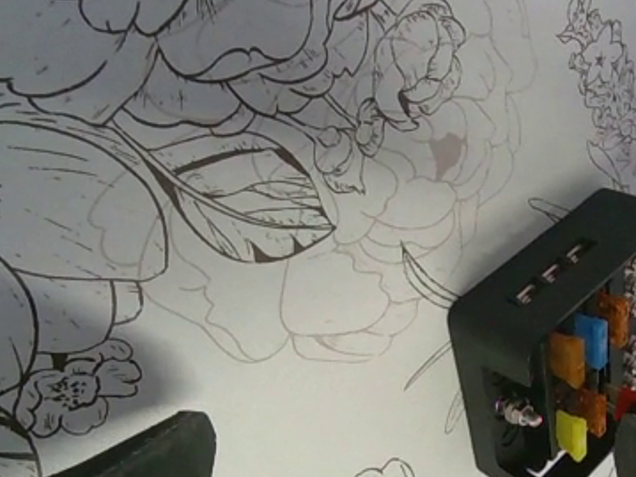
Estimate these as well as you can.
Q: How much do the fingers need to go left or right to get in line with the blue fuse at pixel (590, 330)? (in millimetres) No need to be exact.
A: 61 mm to the right
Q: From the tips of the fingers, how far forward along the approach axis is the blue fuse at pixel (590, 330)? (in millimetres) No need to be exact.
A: 63 mm
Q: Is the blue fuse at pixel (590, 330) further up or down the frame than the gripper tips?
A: up
